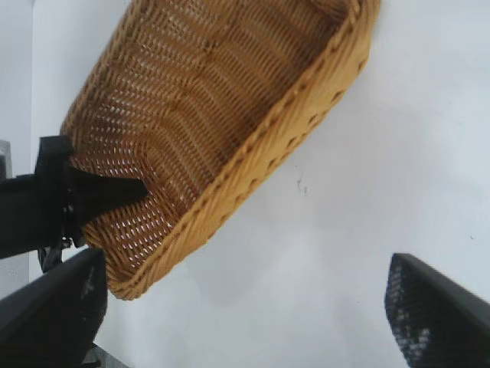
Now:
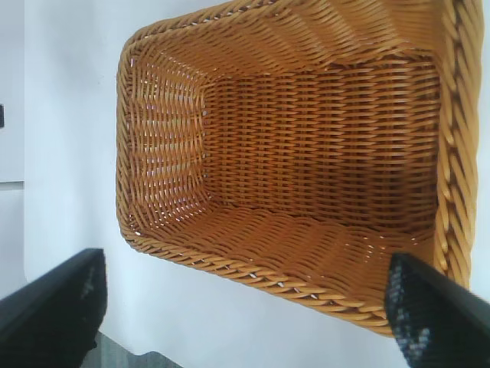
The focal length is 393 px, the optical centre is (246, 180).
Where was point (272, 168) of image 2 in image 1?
moved
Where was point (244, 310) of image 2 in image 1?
[249, 331]
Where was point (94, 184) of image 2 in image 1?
hidden
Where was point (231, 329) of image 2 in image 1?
[236, 350]
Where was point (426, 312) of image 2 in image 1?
on the gripper
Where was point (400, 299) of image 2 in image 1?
on the gripper
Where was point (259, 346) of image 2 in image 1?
out of view
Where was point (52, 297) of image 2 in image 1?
on the gripper
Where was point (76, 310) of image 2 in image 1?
on the gripper
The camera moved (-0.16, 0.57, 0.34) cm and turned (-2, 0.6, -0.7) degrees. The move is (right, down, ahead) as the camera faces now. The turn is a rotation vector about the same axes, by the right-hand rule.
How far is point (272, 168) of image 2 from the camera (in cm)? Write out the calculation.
In image 1: it moved, so can't triangulate
Estimated depth ~ 34.8 cm
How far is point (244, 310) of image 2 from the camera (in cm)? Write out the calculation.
In image 1: (249, 331)
Lens distortion: small
Corrected for the turn = (249, 331) rotated by (2, -0.6, 0.7) degrees = (243, 315)
Disparity in y = 315 - 310 = 5 px, too small to triangulate
Estimated depth ~ 38.6 cm
